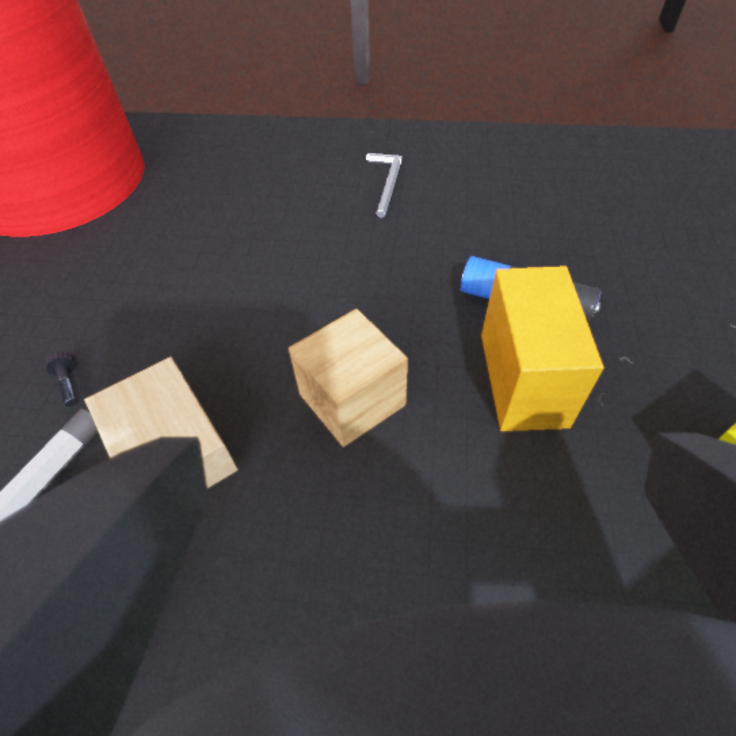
1. Let me know the depth of the hex key at (389, 180).
252 mm.
2. Checking: how far is the block at (350, 376) from my camera right now?
156 mm.
3. need distance point (400, 598) to the bolt at (63, 373)
138 mm.
